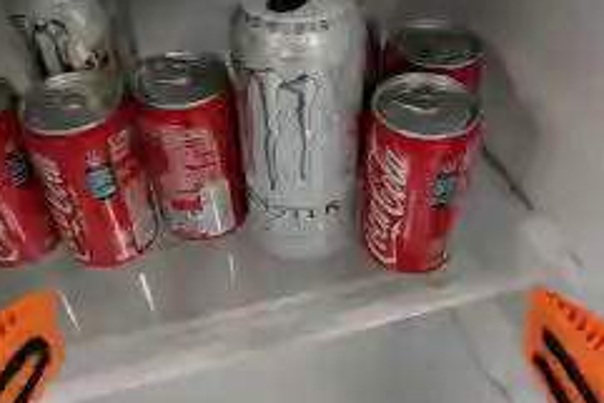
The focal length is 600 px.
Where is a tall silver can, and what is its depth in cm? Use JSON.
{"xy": [296, 18], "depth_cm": 26.3}
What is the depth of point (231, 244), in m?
0.364
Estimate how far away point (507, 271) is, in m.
0.343
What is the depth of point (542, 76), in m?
0.343
